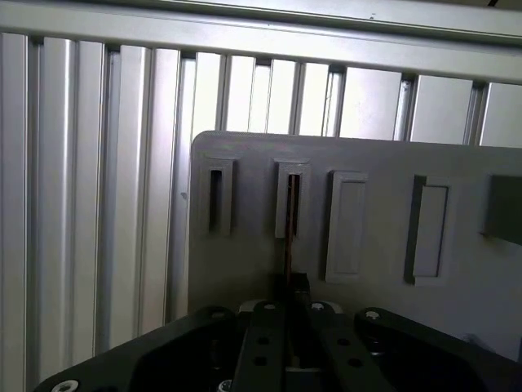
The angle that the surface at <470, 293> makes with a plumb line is 89 degrees.
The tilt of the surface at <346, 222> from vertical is 89 degrees.
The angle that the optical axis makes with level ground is 84 degrees.
